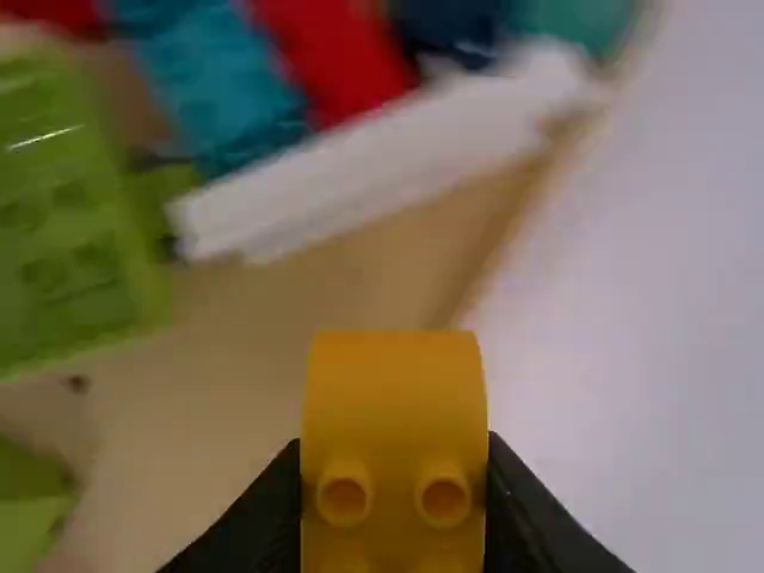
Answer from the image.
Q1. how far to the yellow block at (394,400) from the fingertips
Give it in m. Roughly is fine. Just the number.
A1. 0.02

